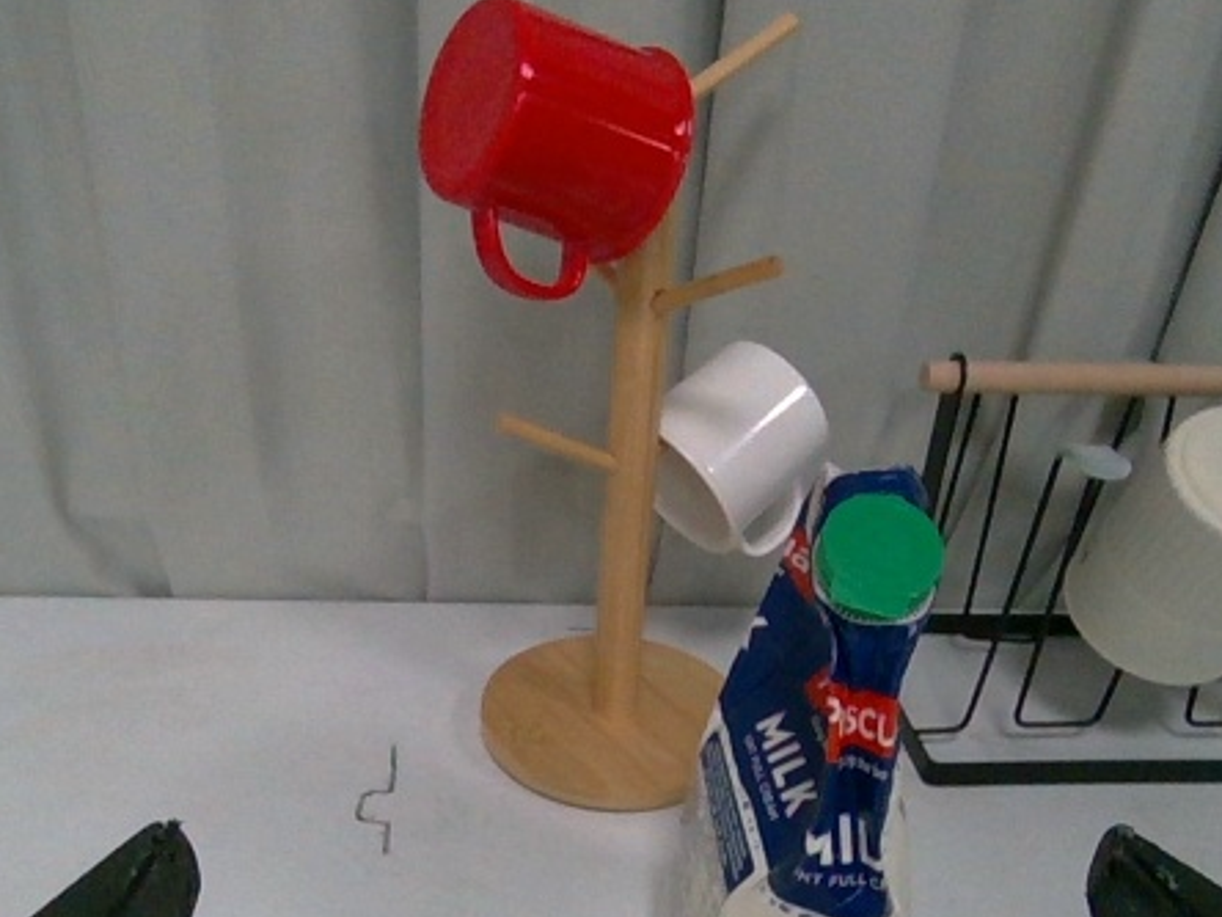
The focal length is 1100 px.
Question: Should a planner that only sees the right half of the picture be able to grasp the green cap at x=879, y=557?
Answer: yes

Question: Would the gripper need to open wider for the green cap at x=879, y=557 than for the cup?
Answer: no

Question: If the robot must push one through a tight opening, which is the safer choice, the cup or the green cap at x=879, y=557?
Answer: the green cap

